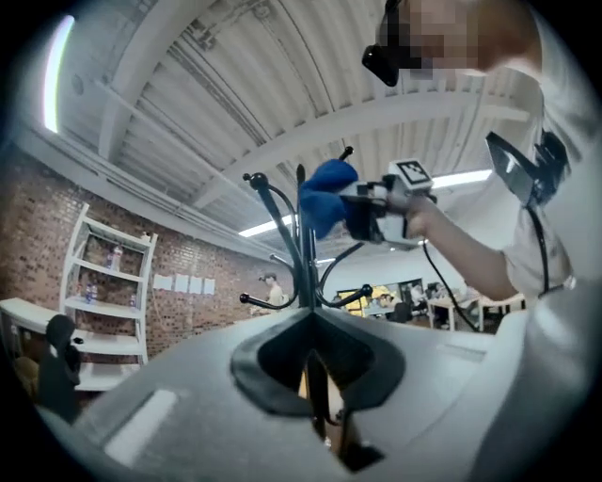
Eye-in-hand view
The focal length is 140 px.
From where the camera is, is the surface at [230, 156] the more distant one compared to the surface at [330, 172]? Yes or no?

yes

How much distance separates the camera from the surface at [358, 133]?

around 104 cm

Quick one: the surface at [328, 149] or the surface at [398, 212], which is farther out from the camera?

the surface at [328, 149]

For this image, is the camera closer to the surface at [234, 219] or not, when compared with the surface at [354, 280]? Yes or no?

yes

